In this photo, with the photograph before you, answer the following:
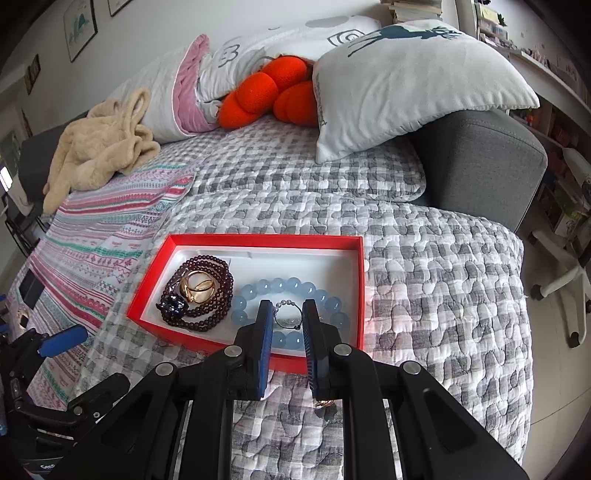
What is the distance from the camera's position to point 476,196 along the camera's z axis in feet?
0.780

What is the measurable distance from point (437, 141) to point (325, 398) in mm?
350

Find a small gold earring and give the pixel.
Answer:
(325, 403)

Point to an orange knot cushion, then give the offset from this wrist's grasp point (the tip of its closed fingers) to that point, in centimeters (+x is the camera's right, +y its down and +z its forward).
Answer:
[273,92], offset (-4.3, -47.6, 39.7)

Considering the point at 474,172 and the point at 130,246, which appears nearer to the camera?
the point at 474,172

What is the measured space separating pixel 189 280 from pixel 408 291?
19.7 centimetres

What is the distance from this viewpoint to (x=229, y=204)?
0.318 metres

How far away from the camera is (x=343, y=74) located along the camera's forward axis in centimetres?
28.4

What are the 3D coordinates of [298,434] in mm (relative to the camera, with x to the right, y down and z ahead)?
(7, 134, 123)

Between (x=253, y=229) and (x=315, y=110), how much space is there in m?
0.355

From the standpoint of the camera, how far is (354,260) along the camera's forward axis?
165 millimetres

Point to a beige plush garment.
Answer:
[100, 148]

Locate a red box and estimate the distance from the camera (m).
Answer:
(155, 295), 0.175 m

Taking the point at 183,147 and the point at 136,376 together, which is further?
the point at 183,147

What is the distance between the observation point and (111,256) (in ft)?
1.177

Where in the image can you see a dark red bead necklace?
[218,281]

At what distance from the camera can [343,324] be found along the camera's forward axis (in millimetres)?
135

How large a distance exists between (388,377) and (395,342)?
0.371 ft

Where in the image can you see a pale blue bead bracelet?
(292,286)

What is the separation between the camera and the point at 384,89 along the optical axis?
24.2cm

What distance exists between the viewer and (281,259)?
0.183 m

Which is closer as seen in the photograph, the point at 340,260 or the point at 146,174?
the point at 340,260

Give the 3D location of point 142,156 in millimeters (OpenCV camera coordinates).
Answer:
(-534, -340, 652)
